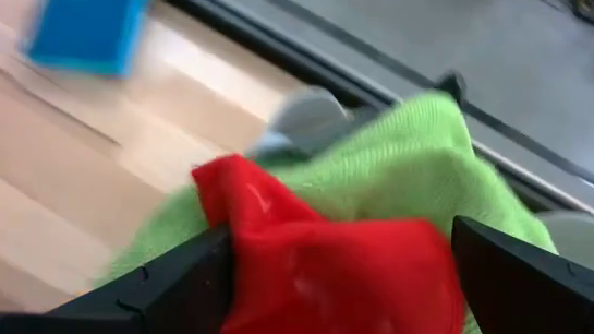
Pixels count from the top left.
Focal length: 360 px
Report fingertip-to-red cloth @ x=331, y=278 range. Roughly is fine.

2 cm

